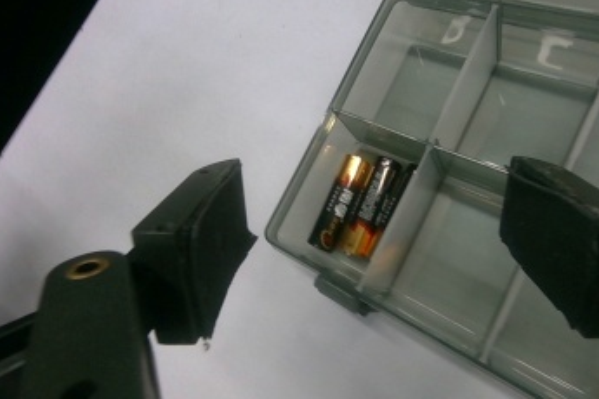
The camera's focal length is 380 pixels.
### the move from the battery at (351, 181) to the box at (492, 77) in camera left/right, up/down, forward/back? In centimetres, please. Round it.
right 7 centimeters, up 5 centimeters, forward 0 centimeters

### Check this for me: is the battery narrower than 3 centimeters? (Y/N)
Y

